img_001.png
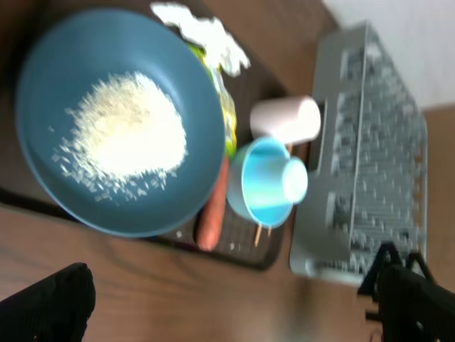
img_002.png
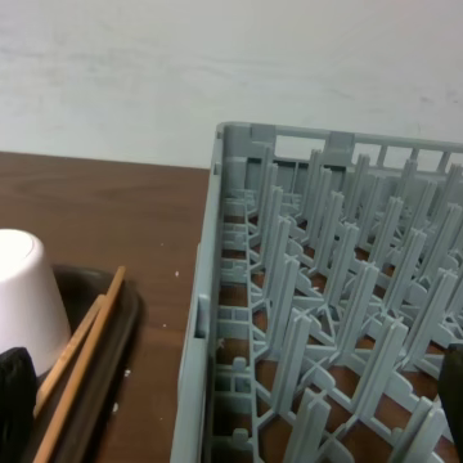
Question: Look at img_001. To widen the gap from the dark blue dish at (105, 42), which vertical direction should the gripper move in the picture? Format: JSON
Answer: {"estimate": "down"}

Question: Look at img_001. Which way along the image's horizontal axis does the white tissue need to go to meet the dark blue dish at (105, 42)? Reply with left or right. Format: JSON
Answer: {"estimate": "left"}

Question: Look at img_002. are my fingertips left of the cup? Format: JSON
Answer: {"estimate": false}

